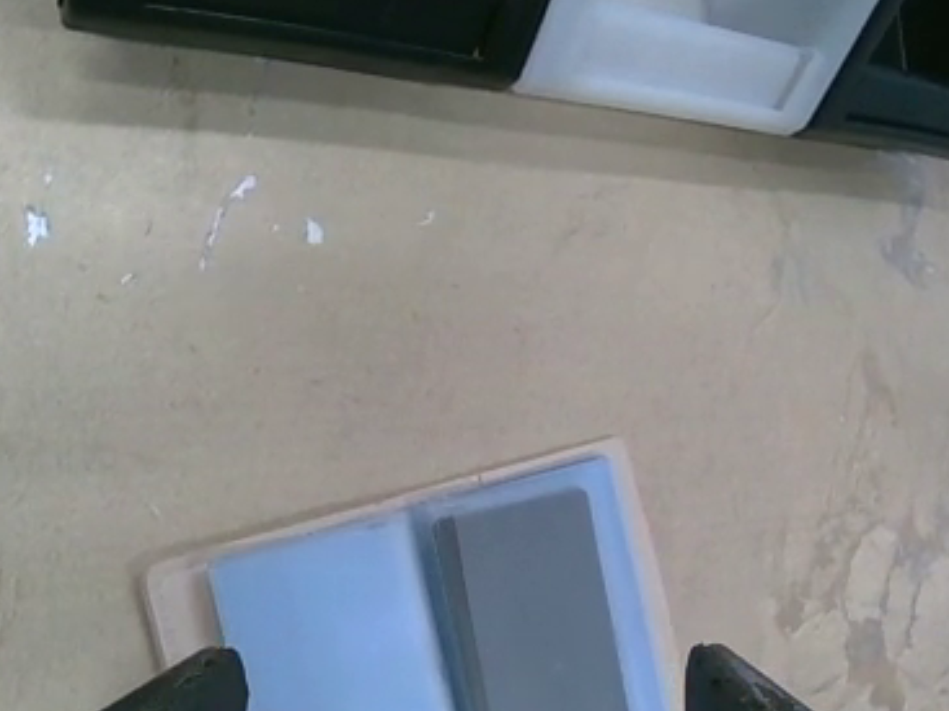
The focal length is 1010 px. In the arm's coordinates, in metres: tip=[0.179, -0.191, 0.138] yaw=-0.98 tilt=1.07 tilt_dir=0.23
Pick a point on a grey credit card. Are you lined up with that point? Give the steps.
Grey credit card: pixel (523, 593)
Where the gripper would land if it went straight down: (203, 654)
Error right in the picture ≈ 0.089 m
Error up in the picture ≈ 0.018 m
Picture right, in the arm's axes = (cos(yaw), sin(yaw)) = (cos(-0.98), sin(-0.98)) = (0.557, -0.830)
Picture up, in the arm's axes = (-sin(yaw), cos(yaw)) = (0.830, 0.557)
Move = error right × picture right + error up × picture up = 0.089 × (0.557, -0.830) + 0.018 × (0.830, 0.557) = (0.065, -0.064) m
Target = tip + move = (0.179, -0.191) + (0.065, -0.064) = (0.244, -0.255) m
Distance to move = √(0.065² + (-0.064)²) = 0.091 m
Lined up (within 0.02 m)? 0.091 ≥ 0.02, so no
